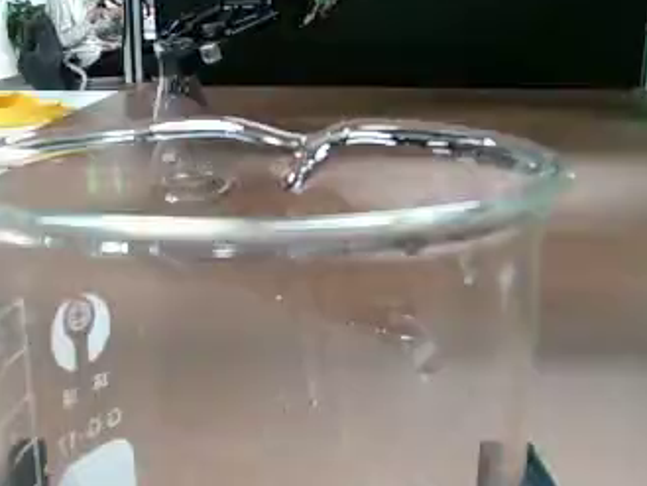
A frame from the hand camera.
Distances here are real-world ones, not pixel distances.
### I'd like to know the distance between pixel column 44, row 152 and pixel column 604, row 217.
~0.588 m

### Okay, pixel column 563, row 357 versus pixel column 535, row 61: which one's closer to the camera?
pixel column 563, row 357

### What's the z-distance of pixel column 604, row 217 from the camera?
~0.669 m

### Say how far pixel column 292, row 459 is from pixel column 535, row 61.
~1.669 m

